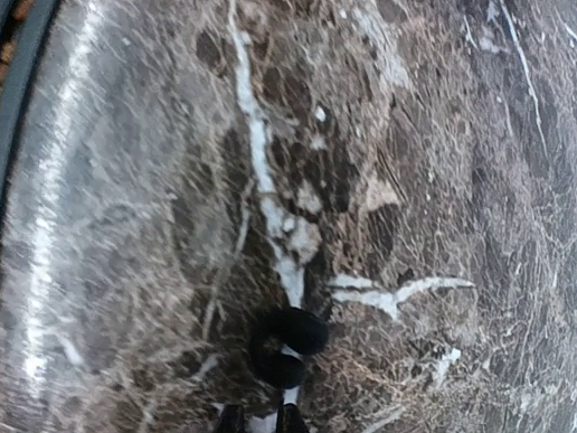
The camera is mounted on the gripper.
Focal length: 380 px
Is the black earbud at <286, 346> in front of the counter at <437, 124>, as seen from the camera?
yes
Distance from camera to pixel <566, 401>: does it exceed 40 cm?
no
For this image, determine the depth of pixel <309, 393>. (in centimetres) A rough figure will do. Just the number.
12
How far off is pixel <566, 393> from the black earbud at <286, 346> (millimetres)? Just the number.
210
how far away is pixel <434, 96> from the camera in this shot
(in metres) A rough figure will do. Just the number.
0.15
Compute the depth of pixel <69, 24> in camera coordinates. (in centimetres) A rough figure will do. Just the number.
10
